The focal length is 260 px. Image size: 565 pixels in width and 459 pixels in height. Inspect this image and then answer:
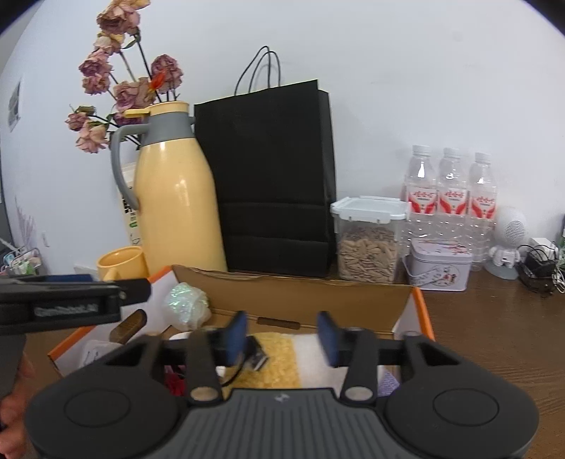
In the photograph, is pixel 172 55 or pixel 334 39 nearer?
pixel 334 39

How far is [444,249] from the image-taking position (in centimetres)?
37.1

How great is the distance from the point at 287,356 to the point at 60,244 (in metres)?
1.44

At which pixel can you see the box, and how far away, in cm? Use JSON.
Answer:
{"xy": [300, 293], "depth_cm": 30.6}

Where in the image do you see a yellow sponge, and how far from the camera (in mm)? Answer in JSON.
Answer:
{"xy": [275, 357], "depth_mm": 166}

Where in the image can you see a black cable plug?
(255,358)

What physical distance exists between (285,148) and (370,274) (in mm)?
242

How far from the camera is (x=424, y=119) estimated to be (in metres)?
0.39

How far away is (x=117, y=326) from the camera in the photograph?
0.26 meters

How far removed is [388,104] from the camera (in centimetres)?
40.6

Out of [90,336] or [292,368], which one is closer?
[292,368]

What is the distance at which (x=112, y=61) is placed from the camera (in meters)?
0.53

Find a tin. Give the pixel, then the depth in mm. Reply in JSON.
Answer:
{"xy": [438, 265], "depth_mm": 358}

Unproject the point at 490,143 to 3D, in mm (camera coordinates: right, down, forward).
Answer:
(404, -217, 357)

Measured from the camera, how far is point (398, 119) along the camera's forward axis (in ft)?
1.35

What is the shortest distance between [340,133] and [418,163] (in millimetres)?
159

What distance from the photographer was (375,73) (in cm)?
38.8

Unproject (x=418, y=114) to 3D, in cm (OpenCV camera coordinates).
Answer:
(25.3, -26.5, 39.4)

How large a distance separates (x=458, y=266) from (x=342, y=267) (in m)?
0.20

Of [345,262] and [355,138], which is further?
[355,138]

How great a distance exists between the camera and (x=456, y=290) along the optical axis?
36.2 cm
